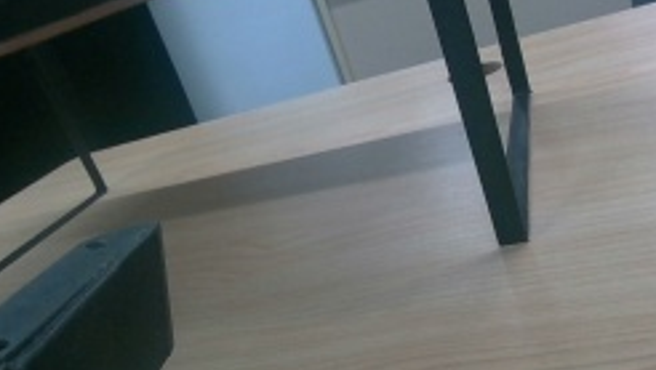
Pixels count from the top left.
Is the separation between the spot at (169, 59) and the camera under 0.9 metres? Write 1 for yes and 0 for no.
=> 0
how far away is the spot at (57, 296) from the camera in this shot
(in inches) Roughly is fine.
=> 3 inches
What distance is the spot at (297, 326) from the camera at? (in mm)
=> 244 millimetres
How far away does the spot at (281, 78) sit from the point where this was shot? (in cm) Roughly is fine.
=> 183 centimetres
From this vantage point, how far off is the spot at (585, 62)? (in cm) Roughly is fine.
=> 44 centimetres
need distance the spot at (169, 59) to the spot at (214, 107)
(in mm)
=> 253 millimetres
